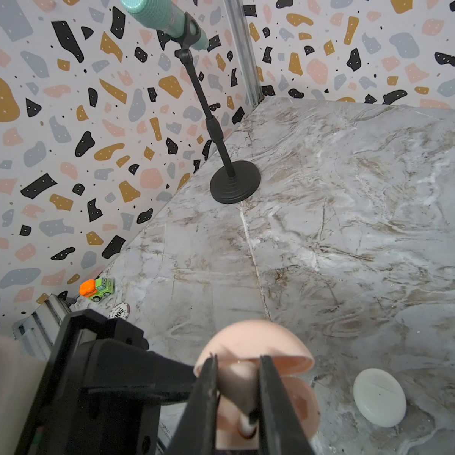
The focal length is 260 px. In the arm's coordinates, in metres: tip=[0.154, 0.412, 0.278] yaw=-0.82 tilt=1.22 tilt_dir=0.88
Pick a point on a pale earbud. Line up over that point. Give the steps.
Pale earbud: at (237, 387)
Where the gripper would land: (317, 435)
Error right in the image: about 0.002 m
Error up in the image: about -0.006 m (measured in the arm's xy plane; from this camera angle, the point appears above the landing spot)
Image right, in the arm's axes = (cos(yaw), sin(yaw)) = (cos(-0.82), sin(-0.82)) = (0.682, -0.731)
Image up, in the arm's axes = (-sin(yaw), cos(yaw)) = (0.731, 0.682)
Move = error right * image right + error up * image up = 0.002 * (0.682, -0.731) + (-0.006) * (0.731, 0.682) = (-0.003, -0.006) m
New position = tip + move = (0.154, 0.412) + (-0.003, -0.006) = (0.151, 0.406) m
Length of the move = sqrt((-0.003)^2 + (-0.006)^2) = 0.007 m
Lined up already (within 0.02 m)? 0.007 < 0.02, so yes
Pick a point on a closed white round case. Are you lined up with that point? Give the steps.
Closed white round case: at (379, 397)
Where the gripper would land: (317, 435)
Error right in the image: about 0.072 m
Error up in the image: about 0.026 m
Image right, in the arm's axes = (cos(yaw), sin(yaw)) = (cos(-0.82), sin(-0.82)) = (0.682, -0.731)
Image up, in the arm's axes = (-sin(yaw), cos(yaw)) = (0.731, 0.682)
Move = error right * image right + error up * image up = 0.072 * (0.682, -0.731) + 0.026 * (0.731, 0.682) = (0.068, -0.035) m
New position = tip + move = (0.154, 0.412) + (0.068, -0.035) = (0.222, 0.377) m
Length of the move = sqrt(0.068^2 + (-0.035)^2) = 0.076 m
Lined up (within 0.02 m)? 0.076 >= 0.02, so no
